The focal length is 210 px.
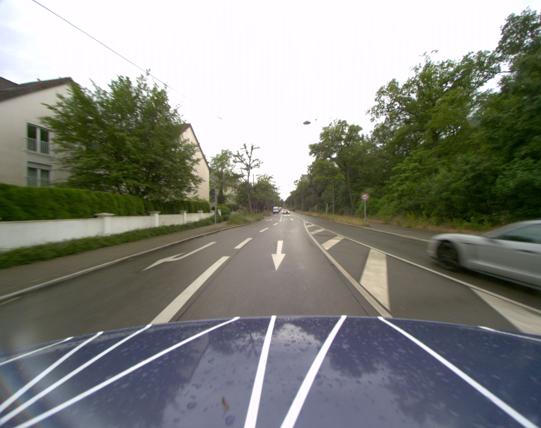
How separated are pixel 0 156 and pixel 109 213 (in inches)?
398

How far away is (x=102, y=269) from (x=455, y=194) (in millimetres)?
20648

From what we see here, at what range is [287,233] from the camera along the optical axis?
13.9 meters

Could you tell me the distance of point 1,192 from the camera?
21.6 feet

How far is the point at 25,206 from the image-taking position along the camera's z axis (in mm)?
7031

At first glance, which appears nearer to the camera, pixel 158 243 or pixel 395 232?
pixel 158 243

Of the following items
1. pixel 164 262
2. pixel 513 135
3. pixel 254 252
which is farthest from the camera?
pixel 513 135

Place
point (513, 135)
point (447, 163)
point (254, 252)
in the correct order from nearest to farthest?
point (254, 252), point (513, 135), point (447, 163)

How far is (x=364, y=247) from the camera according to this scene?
865 cm

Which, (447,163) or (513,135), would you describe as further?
(447,163)

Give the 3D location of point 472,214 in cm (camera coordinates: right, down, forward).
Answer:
(1388, 2, 1402)

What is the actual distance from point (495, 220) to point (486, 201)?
2.74m

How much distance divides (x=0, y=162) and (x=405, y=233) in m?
26.0

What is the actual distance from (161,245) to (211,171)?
2716 cm

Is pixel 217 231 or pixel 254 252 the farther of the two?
pixel 217 231

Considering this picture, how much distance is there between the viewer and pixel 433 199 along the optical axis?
17.0 m

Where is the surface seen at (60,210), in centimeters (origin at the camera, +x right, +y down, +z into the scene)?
(-805, -14, 811)

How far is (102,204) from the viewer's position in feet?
32.9

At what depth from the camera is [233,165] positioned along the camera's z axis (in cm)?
4098

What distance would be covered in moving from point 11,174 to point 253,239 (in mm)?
16462

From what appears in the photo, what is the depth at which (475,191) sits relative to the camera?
13.2 m

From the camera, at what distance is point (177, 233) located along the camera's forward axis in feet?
47.8

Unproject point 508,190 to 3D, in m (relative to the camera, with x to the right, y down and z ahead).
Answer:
(12.17, -1.20, 10.35)
